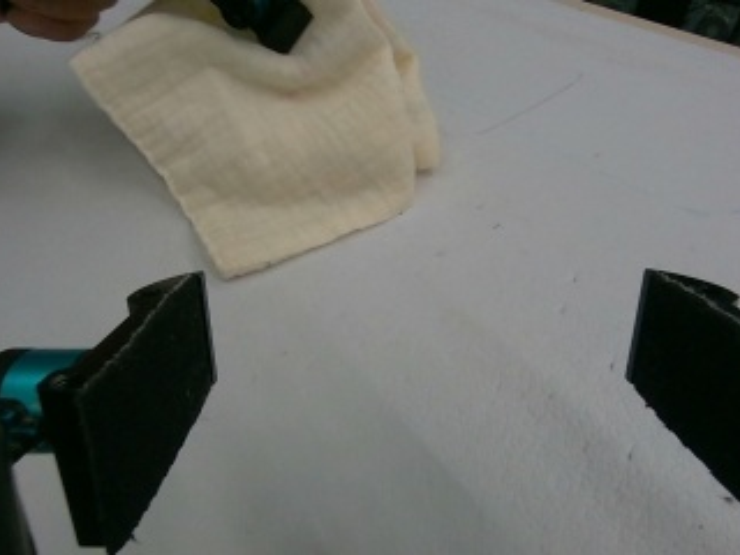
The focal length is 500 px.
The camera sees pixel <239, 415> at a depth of 0.162 metres.
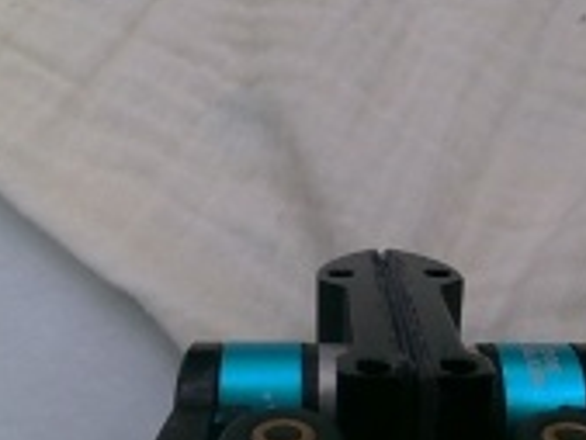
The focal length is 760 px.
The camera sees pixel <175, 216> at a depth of 0.139 metres.
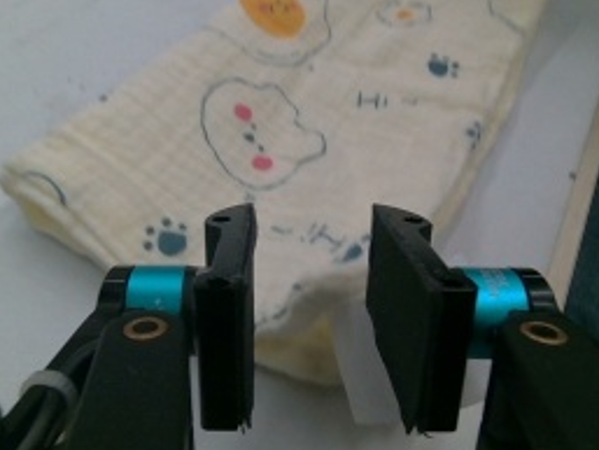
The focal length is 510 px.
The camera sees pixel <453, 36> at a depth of 0.266 metres.
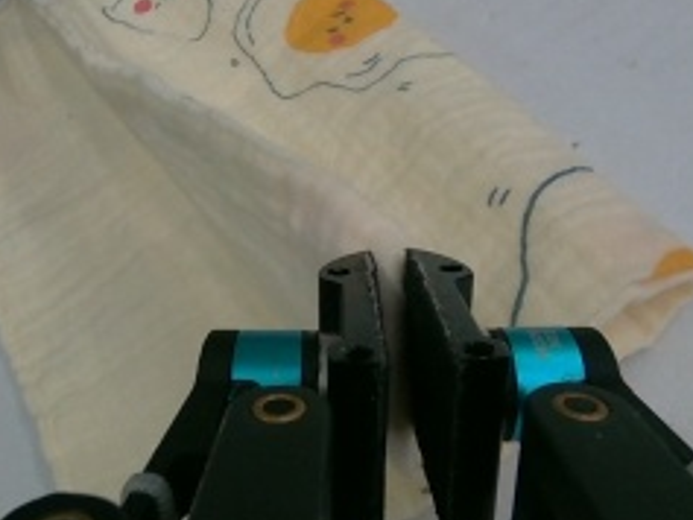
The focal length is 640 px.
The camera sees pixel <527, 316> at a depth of 0.136 metres.
